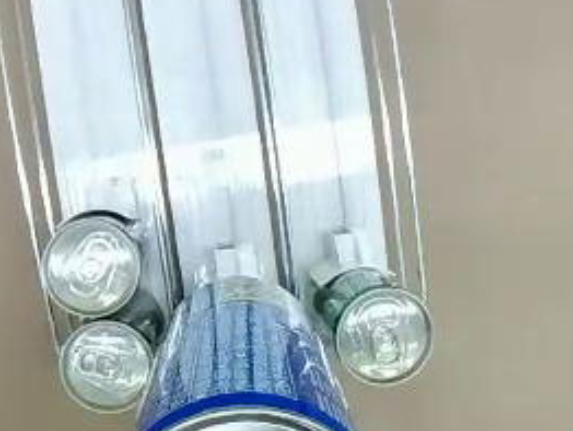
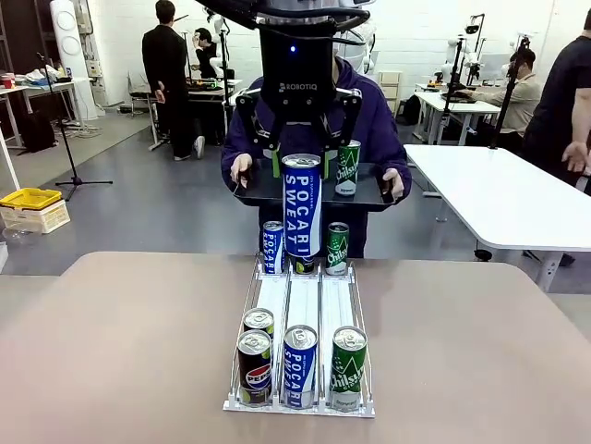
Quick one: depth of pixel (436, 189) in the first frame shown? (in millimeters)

548

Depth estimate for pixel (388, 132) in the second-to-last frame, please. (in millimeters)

539

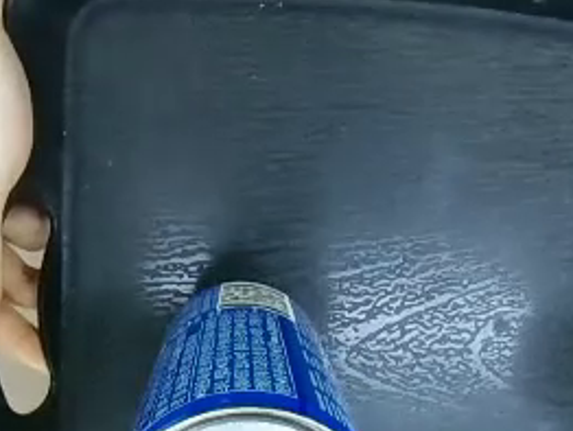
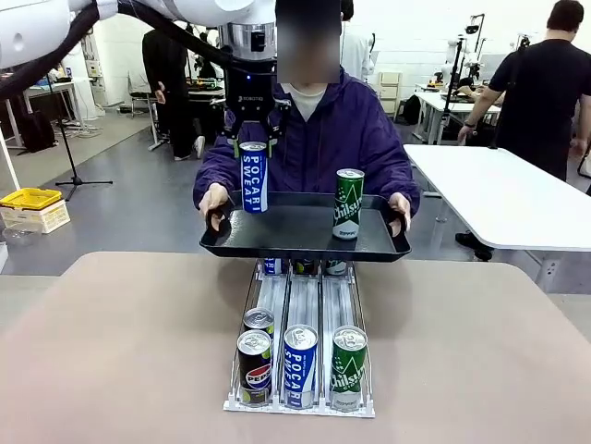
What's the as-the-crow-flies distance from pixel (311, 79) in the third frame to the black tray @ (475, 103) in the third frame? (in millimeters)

65

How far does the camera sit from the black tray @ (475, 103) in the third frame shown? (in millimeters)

309

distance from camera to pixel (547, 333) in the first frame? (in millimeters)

566

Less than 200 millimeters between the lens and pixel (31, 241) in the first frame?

No

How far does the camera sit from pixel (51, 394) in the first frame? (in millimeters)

532

